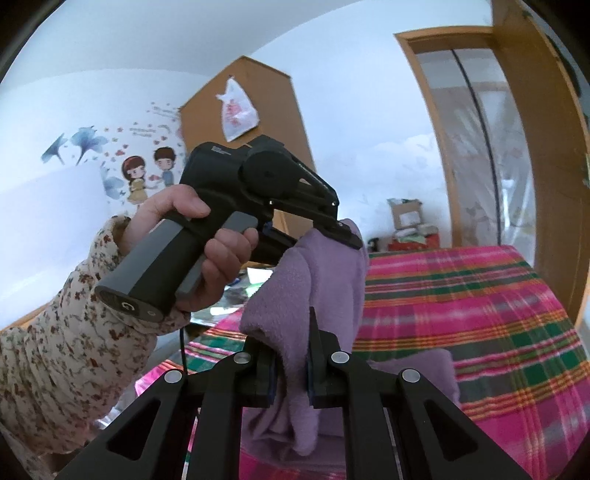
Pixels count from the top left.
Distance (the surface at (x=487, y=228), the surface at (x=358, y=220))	1.18 metres
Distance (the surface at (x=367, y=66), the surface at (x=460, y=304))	1.71 metres
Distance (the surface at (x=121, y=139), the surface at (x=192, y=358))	1.74 metres
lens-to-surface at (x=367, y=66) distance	1.19 metres
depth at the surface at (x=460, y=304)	0.35 metres
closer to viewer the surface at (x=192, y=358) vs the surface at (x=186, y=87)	The surface at (x=192, y=358)
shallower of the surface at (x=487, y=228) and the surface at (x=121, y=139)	The surface at (x=121, y=139)
